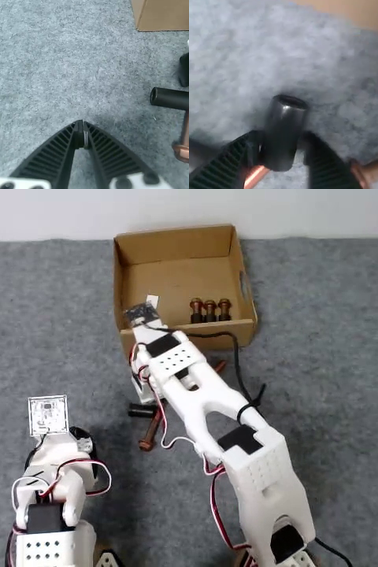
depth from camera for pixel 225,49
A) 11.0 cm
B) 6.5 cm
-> A) 11.0 cm
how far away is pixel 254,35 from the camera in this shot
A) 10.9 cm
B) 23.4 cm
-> A) 10.9 cm
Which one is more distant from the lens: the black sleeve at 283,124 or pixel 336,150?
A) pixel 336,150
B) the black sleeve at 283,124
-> A) pixel 336,150
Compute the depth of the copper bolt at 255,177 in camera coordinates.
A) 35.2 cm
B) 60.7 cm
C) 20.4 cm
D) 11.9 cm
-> D) 11.9 cm
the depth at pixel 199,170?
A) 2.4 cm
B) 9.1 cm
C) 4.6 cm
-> B) 9.1 cm
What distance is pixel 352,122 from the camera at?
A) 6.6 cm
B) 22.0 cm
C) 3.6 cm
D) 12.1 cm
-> D) 12.1 cm
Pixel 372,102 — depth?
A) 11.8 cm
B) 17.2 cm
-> A) 11.8 cm
